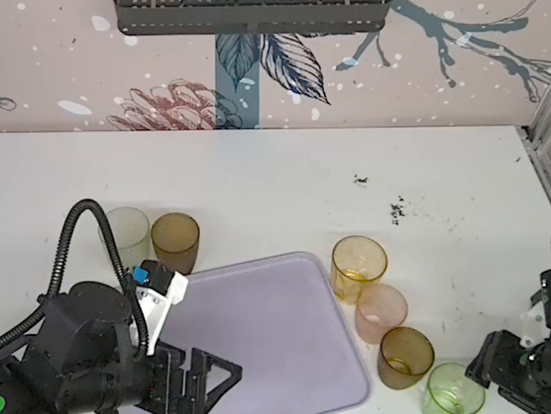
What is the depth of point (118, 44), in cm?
111.9
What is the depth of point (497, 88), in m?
1.190
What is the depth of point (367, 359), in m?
0.930
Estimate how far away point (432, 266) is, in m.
0.941
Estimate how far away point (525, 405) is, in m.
0.720
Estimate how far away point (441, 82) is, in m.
1.186
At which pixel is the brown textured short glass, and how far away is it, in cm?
(405, 354), 89.4 cm
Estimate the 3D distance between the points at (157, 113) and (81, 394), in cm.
75.3
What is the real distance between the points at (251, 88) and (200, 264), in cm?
36.7
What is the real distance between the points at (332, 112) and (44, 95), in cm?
56.7
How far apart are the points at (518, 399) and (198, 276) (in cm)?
49.1
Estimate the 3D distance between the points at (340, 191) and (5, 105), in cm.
66.4
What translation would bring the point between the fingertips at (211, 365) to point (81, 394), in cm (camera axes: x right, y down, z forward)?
-11.7, -1.3, -13.9
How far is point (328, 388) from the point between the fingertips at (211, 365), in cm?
27.6
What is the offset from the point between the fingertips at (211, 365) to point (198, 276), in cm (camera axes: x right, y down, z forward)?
-2.1, -5.5, 32.1
